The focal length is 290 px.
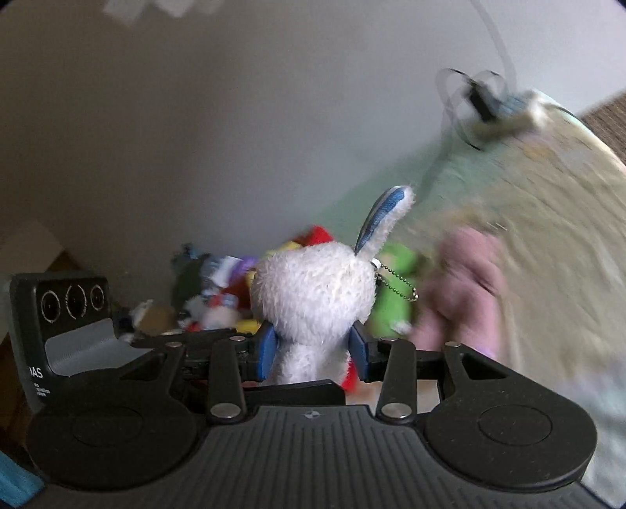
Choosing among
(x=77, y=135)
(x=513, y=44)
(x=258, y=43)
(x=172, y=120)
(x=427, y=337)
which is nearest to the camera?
(x=427, y=337)

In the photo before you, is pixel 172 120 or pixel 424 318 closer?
pixel 424 318

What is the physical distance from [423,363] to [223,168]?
0.891 metres

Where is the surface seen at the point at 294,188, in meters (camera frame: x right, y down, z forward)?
(-0.054, -0.194, 0.836)

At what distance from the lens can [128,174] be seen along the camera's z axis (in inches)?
39.54

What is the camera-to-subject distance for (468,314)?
226 millimetres

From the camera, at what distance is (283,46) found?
0.559m

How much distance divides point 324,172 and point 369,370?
2.384 feet

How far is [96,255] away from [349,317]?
214.1 centimetres

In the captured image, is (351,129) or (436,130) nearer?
(436,130)

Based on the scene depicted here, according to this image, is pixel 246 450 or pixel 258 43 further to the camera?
pixel 258 43

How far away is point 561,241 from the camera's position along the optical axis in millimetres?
221

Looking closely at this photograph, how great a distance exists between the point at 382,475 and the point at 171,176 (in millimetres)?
1092

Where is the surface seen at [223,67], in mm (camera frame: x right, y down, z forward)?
(-235, -491, 628)

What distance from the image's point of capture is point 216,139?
0.792 metres

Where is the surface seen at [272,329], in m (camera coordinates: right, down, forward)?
(-0.017, 0.031, 0.118)

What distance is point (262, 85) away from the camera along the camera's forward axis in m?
0.645

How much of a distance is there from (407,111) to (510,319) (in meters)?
0.536

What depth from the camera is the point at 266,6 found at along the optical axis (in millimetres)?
490

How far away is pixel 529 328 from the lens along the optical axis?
20.2 centimetres

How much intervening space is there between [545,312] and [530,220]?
0.128 meters

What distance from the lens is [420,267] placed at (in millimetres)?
323

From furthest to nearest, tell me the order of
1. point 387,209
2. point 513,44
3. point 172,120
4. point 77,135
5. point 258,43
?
point 77,135 > point 172,120 > point 258,43 > point 513,44 > point 387,209
